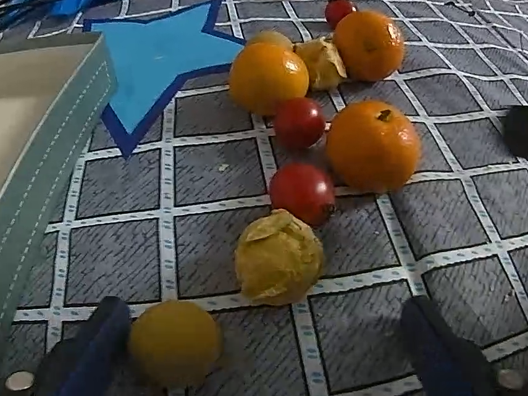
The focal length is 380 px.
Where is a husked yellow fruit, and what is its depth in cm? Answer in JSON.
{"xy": [278, 258], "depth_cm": 10.7}
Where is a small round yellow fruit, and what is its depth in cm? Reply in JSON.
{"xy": [175, 351], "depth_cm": 9.4}
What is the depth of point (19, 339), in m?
0.108
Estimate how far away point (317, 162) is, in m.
0.158
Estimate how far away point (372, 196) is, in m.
0.147
